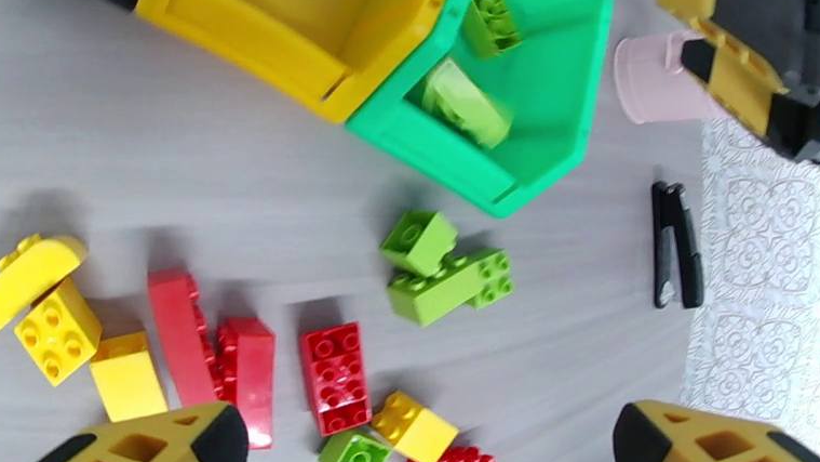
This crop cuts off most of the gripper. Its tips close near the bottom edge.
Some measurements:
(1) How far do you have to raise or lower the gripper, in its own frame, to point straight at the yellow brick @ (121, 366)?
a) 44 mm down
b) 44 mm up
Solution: a)
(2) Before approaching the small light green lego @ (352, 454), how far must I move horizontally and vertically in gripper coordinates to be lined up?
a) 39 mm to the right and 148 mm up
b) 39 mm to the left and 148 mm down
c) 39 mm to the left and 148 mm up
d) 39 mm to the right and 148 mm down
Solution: b)
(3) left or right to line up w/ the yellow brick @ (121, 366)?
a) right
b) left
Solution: b)
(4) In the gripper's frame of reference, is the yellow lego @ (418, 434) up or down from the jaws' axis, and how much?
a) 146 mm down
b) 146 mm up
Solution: a)
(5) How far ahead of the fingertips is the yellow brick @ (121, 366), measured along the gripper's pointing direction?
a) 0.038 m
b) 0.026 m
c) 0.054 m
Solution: c)
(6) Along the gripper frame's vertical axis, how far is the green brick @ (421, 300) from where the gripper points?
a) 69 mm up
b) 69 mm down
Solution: b)
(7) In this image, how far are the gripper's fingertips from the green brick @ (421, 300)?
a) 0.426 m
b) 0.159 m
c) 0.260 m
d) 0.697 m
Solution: b)
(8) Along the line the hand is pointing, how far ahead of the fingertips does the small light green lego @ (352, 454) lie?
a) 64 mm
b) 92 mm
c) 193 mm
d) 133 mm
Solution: b)
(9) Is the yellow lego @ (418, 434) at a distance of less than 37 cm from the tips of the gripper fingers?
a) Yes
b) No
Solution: a)
